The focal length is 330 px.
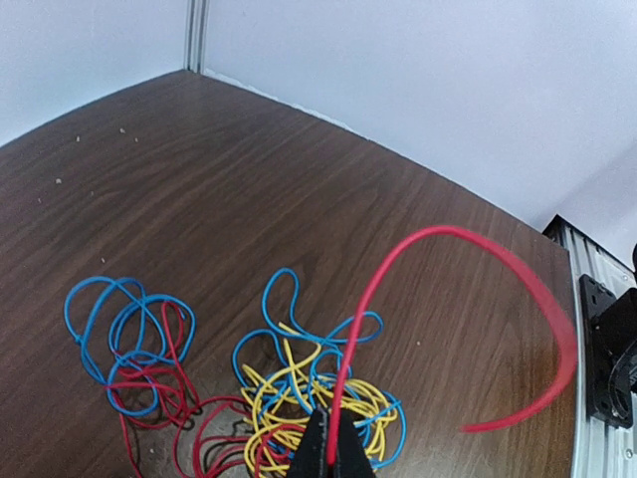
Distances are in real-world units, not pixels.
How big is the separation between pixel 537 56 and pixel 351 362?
42.5cm

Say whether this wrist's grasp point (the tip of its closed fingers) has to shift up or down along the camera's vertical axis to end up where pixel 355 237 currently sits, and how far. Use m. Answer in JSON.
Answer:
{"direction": "up", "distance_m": 0.064}

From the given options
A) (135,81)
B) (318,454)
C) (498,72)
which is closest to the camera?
(318,454)

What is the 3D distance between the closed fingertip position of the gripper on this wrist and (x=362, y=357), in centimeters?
13.2

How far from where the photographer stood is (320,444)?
0.071 metres

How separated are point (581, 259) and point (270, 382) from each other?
1.469 ft

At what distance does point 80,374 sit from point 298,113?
0.424 metres

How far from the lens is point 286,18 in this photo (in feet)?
1.461

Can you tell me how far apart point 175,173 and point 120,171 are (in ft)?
0.201

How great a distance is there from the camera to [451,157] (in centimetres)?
46.8

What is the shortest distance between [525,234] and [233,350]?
0.373 meters

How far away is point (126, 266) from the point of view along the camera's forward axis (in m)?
0.225

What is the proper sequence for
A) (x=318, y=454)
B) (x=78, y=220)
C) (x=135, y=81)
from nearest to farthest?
(x=318, y=454), (x=78, y=220), (x=135, y=81)

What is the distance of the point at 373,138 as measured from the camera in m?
0.509

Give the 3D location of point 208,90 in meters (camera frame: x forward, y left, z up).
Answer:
(0.464, 0.186, 0.249)

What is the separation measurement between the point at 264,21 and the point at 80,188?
15.70 inches

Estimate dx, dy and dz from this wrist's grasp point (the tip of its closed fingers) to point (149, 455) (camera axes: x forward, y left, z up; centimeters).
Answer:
(5.1, 10.0, -6.2)

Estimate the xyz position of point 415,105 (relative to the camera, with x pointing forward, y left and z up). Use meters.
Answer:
(0.446, -0.129, 0.209)

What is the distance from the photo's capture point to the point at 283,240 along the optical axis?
0.281 metres

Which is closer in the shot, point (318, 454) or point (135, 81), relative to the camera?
point (318, 454)

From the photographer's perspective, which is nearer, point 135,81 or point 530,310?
point 530,310

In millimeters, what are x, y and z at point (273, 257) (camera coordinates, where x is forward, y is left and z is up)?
(265, 43, -7)

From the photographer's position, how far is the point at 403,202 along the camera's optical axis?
0.360 m

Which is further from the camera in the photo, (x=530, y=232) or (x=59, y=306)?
(x=530, y=232)

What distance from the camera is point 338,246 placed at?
29.0cm

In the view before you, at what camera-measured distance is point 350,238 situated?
11.83 inches

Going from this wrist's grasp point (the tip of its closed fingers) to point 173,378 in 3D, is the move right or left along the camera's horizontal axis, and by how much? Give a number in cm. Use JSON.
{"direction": "left", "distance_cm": 9.4}
